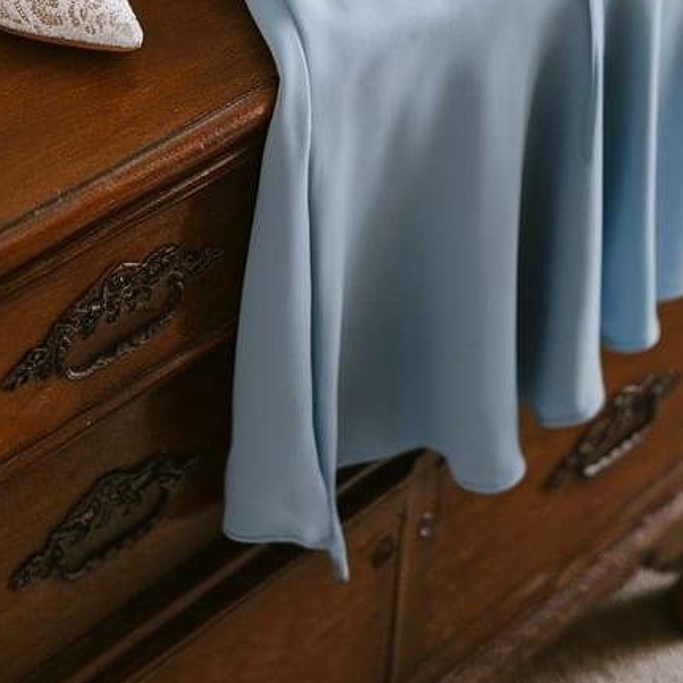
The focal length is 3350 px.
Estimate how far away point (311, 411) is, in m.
1.774
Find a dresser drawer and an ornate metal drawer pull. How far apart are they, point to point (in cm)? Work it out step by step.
Dresser drawer: at (607, 452), depth ≈ 217.9 cm
Ornate metal drawer pull: at (110, 311), depth ≈ 171.0 cm
Offset in the image plane ≈ 33.4 cm
Depth offset = 217.9 - 171.0 = 46.9 cm
Total distance = √(offset in the image plane² + depth offset²) = √(33.4² + 46.9²) = 57.6 cm
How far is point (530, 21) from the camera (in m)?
1.756
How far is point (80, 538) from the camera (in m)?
1.802
